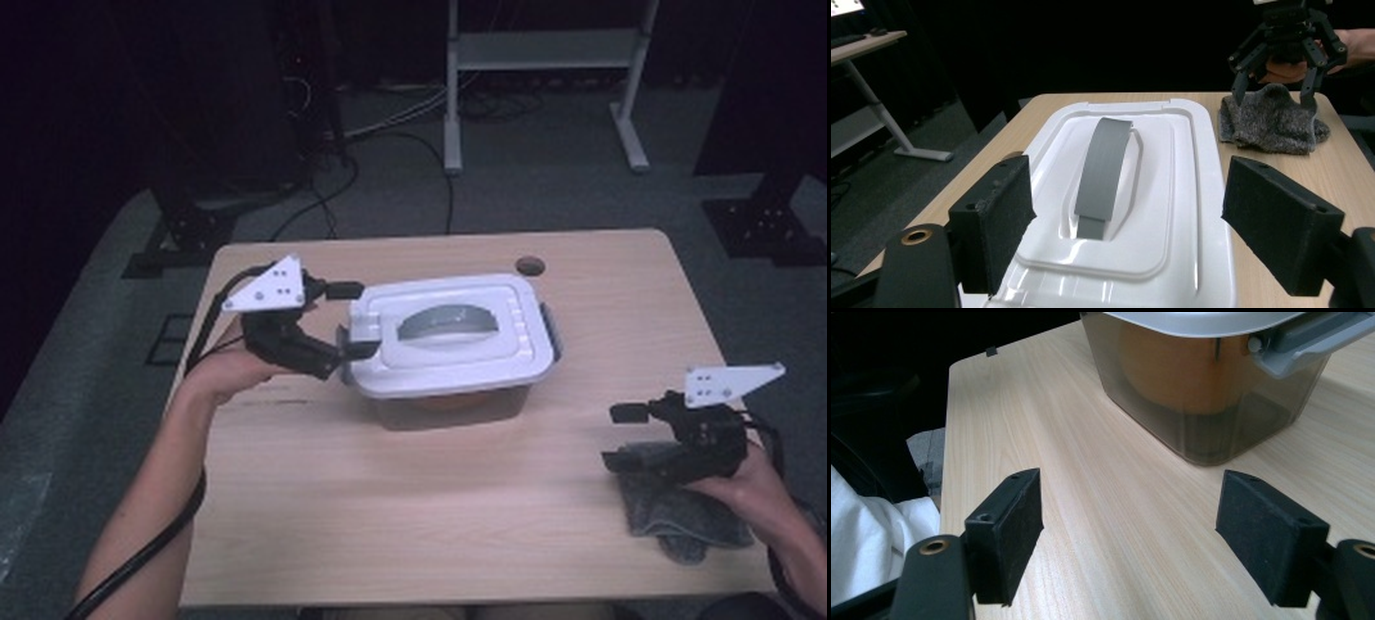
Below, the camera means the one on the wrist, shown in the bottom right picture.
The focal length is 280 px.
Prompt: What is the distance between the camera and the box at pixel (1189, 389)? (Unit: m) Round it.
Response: About 0.19 m

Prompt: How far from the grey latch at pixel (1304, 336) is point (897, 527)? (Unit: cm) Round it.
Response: About 43 cm

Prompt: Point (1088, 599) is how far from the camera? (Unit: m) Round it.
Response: About 0.18 m

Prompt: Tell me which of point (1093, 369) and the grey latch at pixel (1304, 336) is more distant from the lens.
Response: Point (1093, 369)

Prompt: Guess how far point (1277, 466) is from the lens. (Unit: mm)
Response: About 227 mm

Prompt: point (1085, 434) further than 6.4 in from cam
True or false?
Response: True

